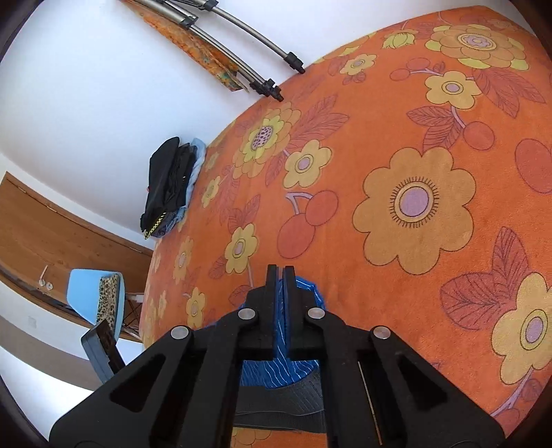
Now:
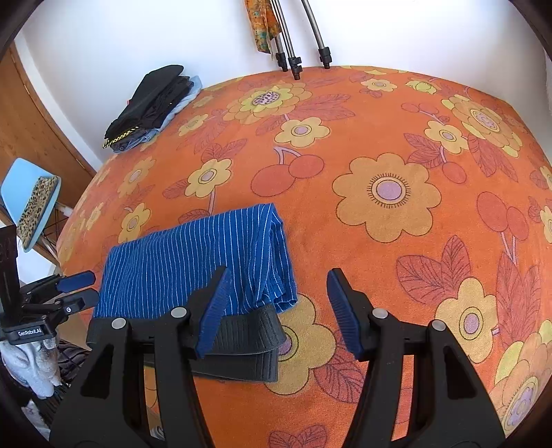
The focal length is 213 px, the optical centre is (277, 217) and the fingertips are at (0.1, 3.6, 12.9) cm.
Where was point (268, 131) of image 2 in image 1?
[275, 177]
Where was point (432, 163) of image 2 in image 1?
[451, 137]
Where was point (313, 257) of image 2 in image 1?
[353, 313]
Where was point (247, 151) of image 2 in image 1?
[264, 209]
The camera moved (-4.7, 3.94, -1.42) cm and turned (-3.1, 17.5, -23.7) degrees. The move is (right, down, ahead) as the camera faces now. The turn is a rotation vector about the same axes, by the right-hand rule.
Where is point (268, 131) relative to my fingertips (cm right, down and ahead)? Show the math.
Match in image 1: (275, 177)
Lens distortion: small
Without the rotation = (275, 177) rotated by (3.1, -17.5, 23.7) degrees = (229, 152)
Disparity in x = 229 − 268 = -39 px
Pixels from centre = 229 − 277 = -48 px
Depth = (focal length × move right − pixels from centre × move ahead) ÷ disparity = (213 × (-4.7) − (-48) × (-1.42)) ÷ (-39) = (-1001.1 − 68.16) ÷ (-39) = -1069.26 ÷ (-39) = 27.4 cm
Right of the camera ≈ -1.2 cm
Down from the camera ≈ -11.7 cm
Offset = (right, down, depth) − fingertips = (-1.2, -11.7, 27.4) − (0.1, 3.6, 12.9) = (-1.3, -15.3, 14.5) cm
Would closing now pinch that exact spot? no
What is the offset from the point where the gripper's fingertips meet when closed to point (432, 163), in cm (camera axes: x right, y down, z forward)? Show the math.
Match in image 1: (451, 137)
Lens distortion: too large to triangulate
Estimated depth ≈ 18.0 cm
Right of the camera ≈ 16.9 cm
Down from the camera ≈ -5.9 cm
Offset = (right, down, depth) − fingertips = (16.9, -5.9, 18.0) − (0.1, 3.6, 12.9) = (16.8, -9.5, 5.1) cm
Would closing now pinch that exact spot? no
